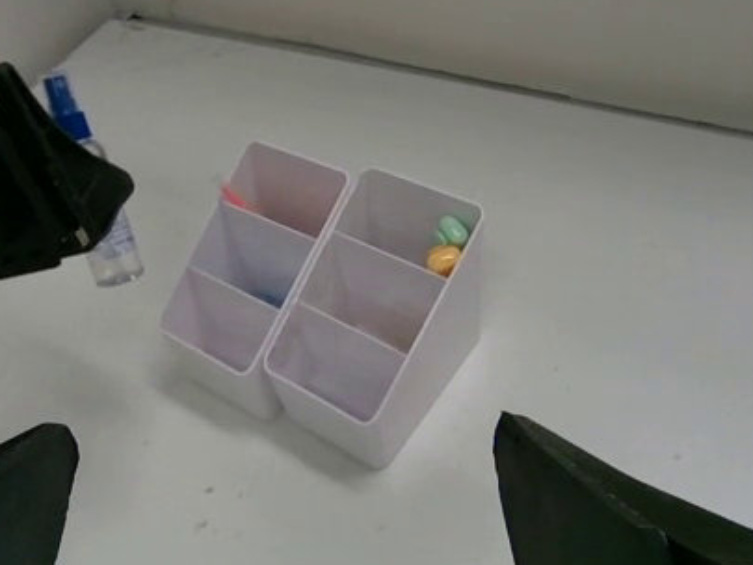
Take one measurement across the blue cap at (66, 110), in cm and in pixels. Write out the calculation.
Real span ~ 4.1 cm
Endpoints: (50, 77), (81, 141)
Span in the image = sqrt((81 - 50)**2 + (141 - 77)**2) = 71 px
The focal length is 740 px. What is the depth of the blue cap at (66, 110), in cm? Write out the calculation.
Depth = focal length * real span / span in the image = 740 * 4.1 / 71 = 42.7 cm
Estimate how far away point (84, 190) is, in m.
0.402
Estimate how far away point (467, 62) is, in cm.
75.0
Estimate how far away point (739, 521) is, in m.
0.453
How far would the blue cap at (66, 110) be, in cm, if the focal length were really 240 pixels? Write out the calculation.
Depth = focal length * real span / span in the image = 240 * 4.1 / 71 = 13.9 cm
